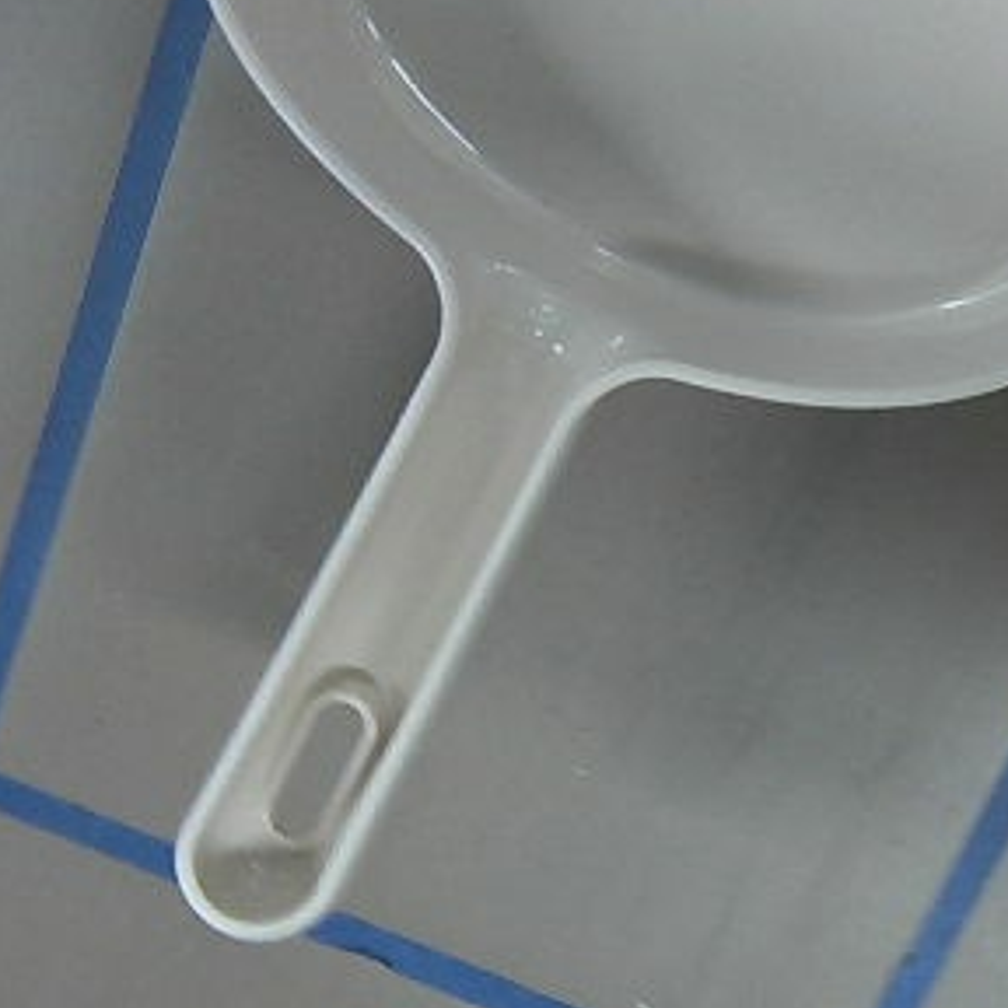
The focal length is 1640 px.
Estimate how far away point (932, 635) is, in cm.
37.7
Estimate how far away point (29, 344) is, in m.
0.365
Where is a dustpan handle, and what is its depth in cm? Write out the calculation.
Position in the image: (365, 663)
Edge pixels: (211, 921), (552, 297)
Span in pixels = √((552 - 211)² + (921 - 297)²) = 711 px
Physical span ≈ 13.1 cm
Depth = focal length · physical span / span in pixels = 1640 · 13.1 / 711 = 30.2 cm
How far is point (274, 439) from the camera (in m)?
0.369
